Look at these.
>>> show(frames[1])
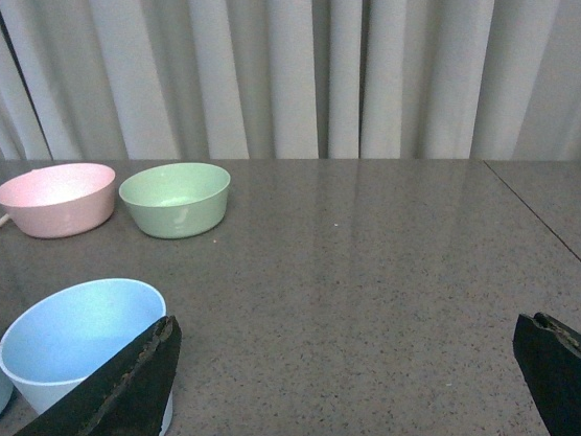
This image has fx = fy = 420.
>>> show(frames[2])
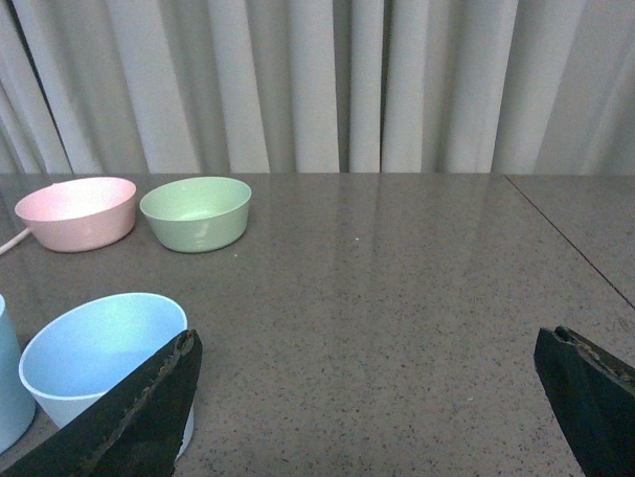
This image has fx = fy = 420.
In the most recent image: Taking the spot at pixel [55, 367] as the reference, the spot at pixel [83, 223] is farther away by 0.198 meters.
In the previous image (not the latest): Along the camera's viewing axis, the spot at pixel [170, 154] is 0.654 meters out.
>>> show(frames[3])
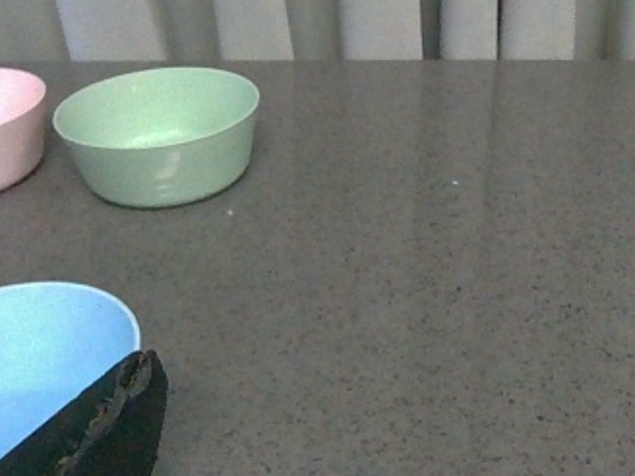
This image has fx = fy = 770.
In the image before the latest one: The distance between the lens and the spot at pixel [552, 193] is 0.552 meters.
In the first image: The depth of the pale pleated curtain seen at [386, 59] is 0.565 meters.
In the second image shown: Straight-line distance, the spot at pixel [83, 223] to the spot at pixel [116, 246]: 0.043 meters.
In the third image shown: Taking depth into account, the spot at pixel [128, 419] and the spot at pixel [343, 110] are 0.459 meters apart.
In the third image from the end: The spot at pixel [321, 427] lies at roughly 0.238 meters from the camera.
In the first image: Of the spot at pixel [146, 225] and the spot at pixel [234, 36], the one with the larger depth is the spot at pixel [234, 36].
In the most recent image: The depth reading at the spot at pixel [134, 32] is 0.643 meters.
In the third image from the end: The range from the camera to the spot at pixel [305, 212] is 0.478 meters.
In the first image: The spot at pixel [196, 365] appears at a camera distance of 0.283 meters.
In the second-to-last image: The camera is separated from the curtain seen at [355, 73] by 0.575 meters.
